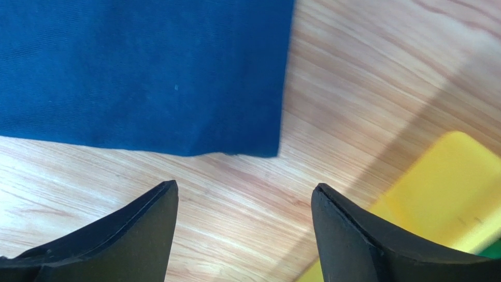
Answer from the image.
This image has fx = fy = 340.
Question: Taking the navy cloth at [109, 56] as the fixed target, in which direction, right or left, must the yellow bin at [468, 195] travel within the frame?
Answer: Left

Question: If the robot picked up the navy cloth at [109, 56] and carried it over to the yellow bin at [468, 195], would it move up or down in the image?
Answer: Down

